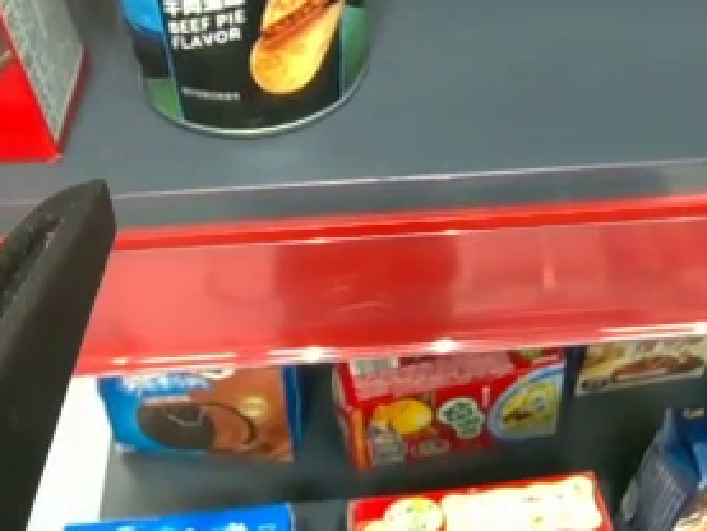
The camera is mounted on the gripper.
Let me know whether the red price strip at x=578, y=269 is farther from the camera than 520 mm.
=> Nope
Looking at this photo, what's the depth of pixel x=496, y=325? Tell me briefly.
=> Pixel x=496, y=325 appears at a camera distance of 224 mm.
From where this photo was taken, how far away is pixel x=179, y=34? Tell me briefly.
=> The picture puts pixel x=179, y=34 at a depth of 207 mm.
Give me the depth of pixel x=322, y=123. Use a full sentence.
=> Relative to the camera, pixel x=322, y=123 sits at a depth of 229 mm.
